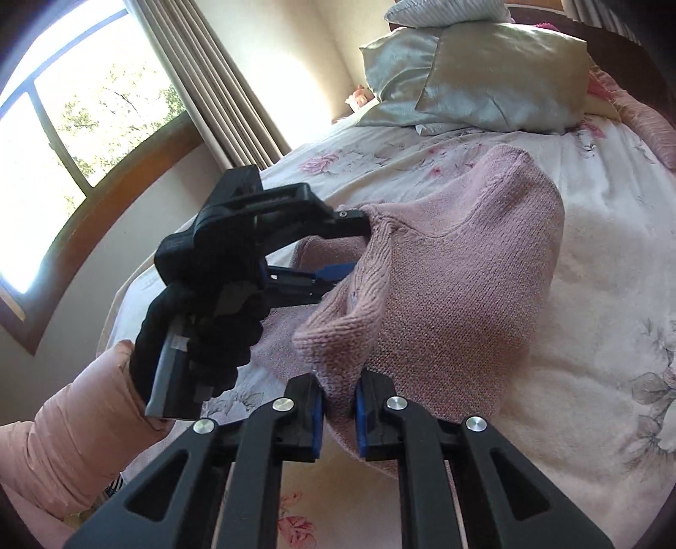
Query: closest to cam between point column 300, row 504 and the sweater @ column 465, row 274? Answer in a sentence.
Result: In this photo, of point column 300, row 504 and the sweater @ column 465, row 274, the one closer to the camera is the sweater @ column 465, row 274.
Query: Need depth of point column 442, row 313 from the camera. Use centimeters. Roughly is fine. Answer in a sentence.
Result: Point column 442, row 313 appears at a camera distance of 12 cm.
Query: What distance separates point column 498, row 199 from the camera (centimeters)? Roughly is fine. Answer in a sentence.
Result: From the lens, point column 498, row 199 is about 14 cm away.
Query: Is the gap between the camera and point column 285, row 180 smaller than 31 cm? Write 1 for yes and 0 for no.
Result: 0
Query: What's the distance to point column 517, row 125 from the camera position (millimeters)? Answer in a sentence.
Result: Looking through the camera, point column 517, row 125 is about 399 mm away.
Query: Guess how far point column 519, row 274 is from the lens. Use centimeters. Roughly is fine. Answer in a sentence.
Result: The z-distance from the camera to point column 519, row 274 is 12 cm.
